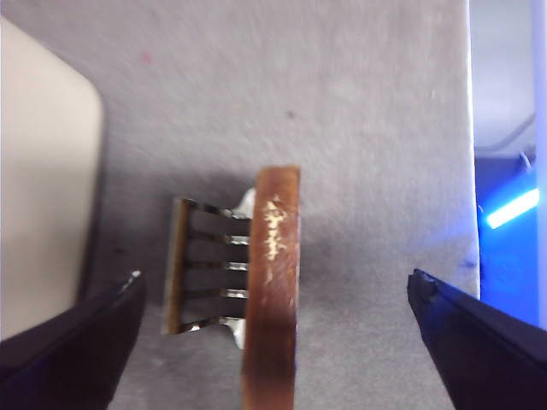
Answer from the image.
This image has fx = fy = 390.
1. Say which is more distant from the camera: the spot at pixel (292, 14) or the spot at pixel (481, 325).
the spot at pixel (292, 14)
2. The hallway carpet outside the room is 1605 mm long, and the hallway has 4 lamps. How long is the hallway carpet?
The hallway carpet is 1605 mm long.
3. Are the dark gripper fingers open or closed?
Open
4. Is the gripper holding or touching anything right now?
No, nothing
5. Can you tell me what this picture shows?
A close view from a gripper with two dark fingers over a grey surface, where a reddish-brown strip stands by a small metal rack-like piece, with a pale rounded object on the left and a bright blue glow on the right.
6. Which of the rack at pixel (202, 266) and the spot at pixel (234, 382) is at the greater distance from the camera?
the rack at pixel (202, 266)
